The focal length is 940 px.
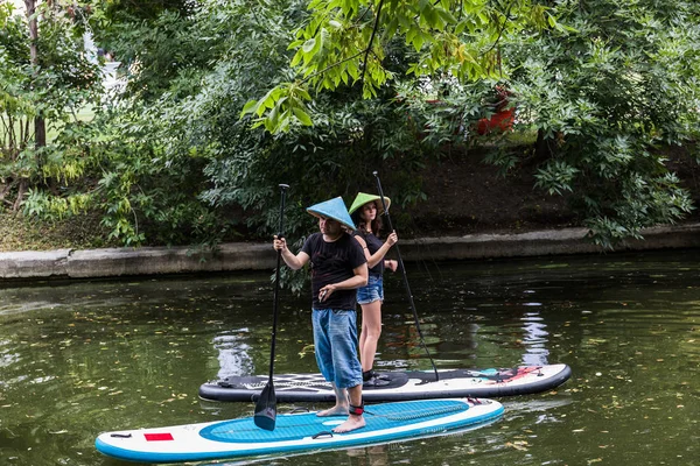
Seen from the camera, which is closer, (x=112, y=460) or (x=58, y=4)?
(x=112, y=460)

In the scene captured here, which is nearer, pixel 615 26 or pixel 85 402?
pixel 85 402

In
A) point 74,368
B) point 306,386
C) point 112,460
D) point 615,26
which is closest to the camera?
point 112,460

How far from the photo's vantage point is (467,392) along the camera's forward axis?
26.1ft

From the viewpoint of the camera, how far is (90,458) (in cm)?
677

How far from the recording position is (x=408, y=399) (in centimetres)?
788

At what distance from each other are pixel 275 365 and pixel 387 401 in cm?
194

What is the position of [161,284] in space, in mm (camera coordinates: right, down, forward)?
(-3058, 843, 15312)

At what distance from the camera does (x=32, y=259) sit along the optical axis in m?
16.1

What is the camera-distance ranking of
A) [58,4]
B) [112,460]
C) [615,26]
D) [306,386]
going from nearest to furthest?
[112,460]
[306,386]
[615,26]
[58,4]

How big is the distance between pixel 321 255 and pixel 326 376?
3.15ft

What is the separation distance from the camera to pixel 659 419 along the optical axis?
23.4ft

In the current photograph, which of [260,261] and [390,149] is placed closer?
[390,149]

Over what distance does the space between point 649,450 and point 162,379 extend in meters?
4.70

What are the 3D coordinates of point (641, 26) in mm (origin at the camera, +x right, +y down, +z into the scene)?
(3921, -2790, 12711)

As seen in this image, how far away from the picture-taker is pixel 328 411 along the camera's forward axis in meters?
7.41

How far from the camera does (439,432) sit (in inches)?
277

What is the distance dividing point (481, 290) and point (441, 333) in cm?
288

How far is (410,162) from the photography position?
13844mm

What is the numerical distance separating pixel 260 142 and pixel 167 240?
4465 mm

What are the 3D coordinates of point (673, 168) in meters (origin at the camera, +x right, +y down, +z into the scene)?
(6.24, -1.25, 18.19)

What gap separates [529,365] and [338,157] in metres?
4.96

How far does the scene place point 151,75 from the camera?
1678 cm
